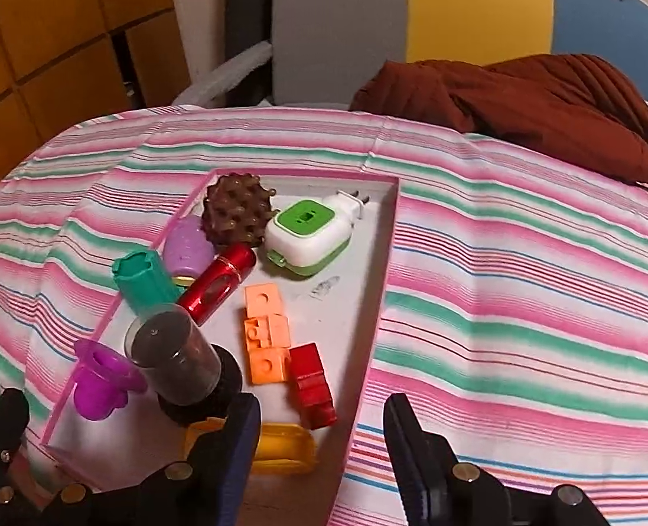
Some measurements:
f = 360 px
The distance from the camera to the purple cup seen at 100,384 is 19 centimeters.
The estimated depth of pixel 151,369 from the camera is 16 centimeters.
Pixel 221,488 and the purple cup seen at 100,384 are 17 centimeters apart.
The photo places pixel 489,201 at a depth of 34 centimeters.
